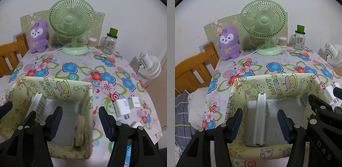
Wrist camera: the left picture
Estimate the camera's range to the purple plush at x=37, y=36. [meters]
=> about 0.356 m
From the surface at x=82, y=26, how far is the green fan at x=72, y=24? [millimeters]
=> about 48 mm
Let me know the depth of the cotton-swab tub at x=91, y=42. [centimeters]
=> about 48.6 cm
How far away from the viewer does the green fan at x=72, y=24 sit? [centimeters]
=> about 26.8 cm
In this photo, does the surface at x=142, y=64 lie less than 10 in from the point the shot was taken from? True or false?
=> false
